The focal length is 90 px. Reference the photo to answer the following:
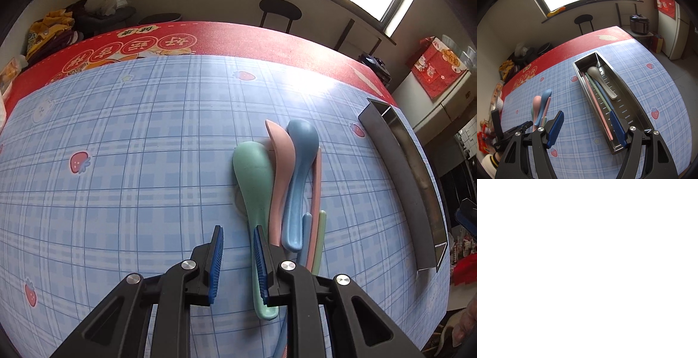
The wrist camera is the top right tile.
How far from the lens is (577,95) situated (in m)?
0.252

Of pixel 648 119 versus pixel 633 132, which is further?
pixel 648 119

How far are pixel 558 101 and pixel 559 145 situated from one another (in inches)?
5.45

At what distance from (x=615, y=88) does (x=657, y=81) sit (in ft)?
0.453

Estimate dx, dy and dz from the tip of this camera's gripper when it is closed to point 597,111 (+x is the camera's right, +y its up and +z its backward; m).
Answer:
(0.023, -0.006, -0.048)

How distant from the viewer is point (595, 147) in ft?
0.553

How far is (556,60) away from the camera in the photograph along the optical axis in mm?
390

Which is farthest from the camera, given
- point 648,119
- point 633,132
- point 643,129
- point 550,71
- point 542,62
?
point 542,62

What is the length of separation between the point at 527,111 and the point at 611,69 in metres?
0.361

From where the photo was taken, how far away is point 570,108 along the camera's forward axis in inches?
9.49

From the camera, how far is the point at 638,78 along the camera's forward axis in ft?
0.698

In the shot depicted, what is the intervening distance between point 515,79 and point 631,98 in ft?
2.562

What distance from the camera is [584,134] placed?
0.193m

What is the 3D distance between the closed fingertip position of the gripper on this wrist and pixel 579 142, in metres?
0.109

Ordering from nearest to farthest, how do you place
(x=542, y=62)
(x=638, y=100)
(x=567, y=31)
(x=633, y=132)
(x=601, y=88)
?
(x=633, y=132) → (x=638, y=100) → (x=601, y=88) → (x=542, y=62) → (x=567, y=31)

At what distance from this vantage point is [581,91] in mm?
255

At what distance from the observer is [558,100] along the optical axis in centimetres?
26.7

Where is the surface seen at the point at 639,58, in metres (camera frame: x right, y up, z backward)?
(0.190, 0.116, -0.241)

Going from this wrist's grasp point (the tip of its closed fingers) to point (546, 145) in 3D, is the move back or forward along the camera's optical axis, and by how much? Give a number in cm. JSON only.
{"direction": "back", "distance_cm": 7.2}

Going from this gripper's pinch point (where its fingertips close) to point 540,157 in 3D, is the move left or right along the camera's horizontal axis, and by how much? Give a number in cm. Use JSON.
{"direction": "left", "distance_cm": 3.3}

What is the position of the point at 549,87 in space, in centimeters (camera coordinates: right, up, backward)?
(-14.2, 1.7, -31.3)

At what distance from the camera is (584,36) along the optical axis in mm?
433

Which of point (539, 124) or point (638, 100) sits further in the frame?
point (539, 124)

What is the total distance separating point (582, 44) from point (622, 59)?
235mm

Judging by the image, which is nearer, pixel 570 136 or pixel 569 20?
pixel 570 136

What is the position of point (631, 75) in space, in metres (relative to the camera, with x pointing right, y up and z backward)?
(0.135, 0.049, -0.226)

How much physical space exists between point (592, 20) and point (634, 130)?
50.00 inches
